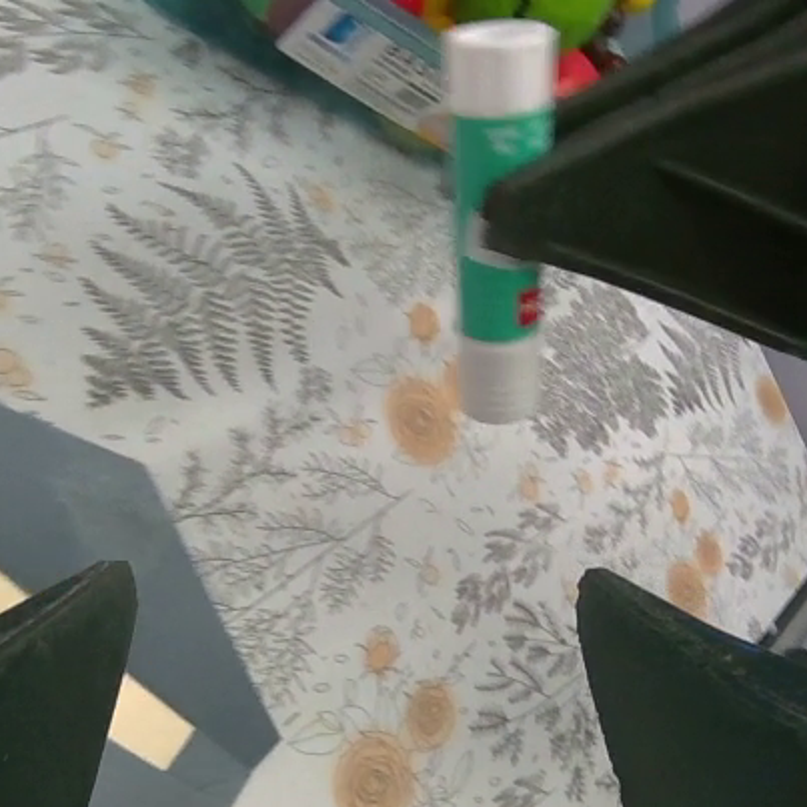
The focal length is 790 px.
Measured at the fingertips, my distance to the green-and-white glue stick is 0.098 meters.
